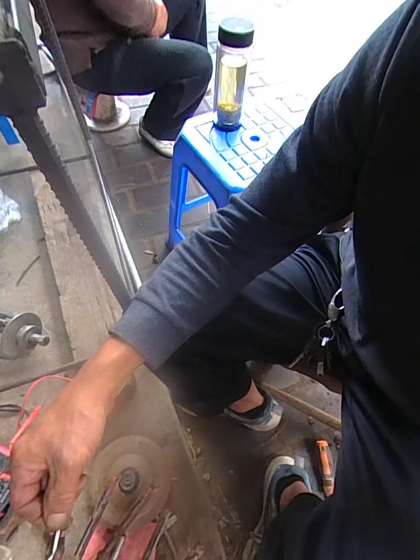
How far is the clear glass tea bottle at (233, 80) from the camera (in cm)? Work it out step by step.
Opposite edges: (237, 17), (225, 129)
True size ≈ 21.1 cm
Apparent size = √((237 - 225)² + (129 - 17)²) = 113 px
Focal length ≈ 320 px
Depth = focal length · true size / apparent size = 320 · 21.1 / 113 = 59.8 cm
